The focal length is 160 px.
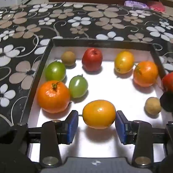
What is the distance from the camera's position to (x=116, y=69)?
24.1cm

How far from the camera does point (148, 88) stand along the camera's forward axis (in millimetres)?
232

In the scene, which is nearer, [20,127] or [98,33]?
[20,127]

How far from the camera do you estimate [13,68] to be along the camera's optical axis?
26.4 centimetres

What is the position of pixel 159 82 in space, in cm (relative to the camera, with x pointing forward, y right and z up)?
(21.8, 10.9, 0.5)

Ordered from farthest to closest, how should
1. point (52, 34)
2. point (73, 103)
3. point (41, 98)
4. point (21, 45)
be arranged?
point (52, 34) > point (21, 45) > point (73, 103) > point (41, 98)

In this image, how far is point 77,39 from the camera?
0.248 metres

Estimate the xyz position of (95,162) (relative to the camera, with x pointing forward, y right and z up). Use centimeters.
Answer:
(5.8, 0.3, -3.1)

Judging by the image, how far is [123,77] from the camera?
0.247 meters

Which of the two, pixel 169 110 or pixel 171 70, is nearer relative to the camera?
pixel 169 110

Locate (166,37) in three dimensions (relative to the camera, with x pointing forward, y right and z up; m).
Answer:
(0.339, 0.196, 0.121)

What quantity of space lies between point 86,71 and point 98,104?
113mm

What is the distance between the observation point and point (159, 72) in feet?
0.711

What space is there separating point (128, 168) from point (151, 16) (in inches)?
18.62

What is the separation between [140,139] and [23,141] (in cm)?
6.5

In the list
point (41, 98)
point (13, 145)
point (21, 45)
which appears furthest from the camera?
point (21, 45)

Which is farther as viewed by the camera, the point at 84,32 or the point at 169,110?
the point at 84,32

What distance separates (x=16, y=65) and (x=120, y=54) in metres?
0.185

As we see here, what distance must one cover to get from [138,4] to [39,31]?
1.457 metres

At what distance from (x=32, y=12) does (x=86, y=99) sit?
0.359m

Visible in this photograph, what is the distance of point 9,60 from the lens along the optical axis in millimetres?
276

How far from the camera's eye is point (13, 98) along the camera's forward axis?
0.221m

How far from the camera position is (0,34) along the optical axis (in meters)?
0.344
